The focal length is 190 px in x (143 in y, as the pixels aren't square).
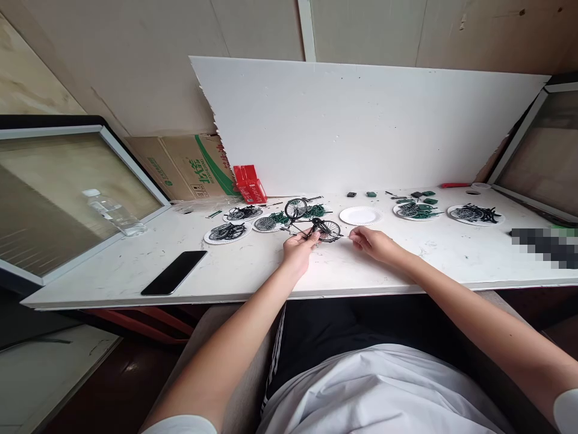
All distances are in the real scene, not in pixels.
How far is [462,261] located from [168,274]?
0.735 meters

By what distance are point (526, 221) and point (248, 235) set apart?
88.2 centimetres

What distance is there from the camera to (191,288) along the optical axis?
1.607 ft

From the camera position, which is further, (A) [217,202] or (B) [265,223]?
(A) [217,202]

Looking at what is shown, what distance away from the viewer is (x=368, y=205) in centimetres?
69.3

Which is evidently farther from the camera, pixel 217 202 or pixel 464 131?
pixel 464 131

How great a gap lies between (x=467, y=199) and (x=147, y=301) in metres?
1.076

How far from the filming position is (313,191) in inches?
34.65

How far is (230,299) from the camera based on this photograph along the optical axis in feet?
1.536

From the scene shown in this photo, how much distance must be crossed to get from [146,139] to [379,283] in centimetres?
103.7

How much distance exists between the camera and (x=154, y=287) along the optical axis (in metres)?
0.518

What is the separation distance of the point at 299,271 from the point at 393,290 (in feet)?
0.675

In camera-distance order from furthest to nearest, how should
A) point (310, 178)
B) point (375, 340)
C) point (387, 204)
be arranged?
point (310, 178) > point (387, 204) > point (375, 340)

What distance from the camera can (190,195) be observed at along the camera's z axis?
1010 millimetres

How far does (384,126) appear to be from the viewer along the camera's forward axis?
99.6 cm

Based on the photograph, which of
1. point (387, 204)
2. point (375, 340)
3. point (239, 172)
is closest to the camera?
point (375, 340)

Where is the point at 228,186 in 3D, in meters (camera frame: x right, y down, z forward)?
(-0.256, -0.179, 0.912)

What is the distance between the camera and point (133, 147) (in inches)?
34.78

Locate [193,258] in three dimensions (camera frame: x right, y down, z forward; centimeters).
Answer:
(-26.4, 15.9, 60.4)

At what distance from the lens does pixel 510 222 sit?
46.1 cm

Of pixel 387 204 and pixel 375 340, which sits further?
pixel 387 204

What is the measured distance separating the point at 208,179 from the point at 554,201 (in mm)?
1304

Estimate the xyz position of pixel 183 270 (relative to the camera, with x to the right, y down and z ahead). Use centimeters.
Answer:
(-26.7, 18.8, 55.8)
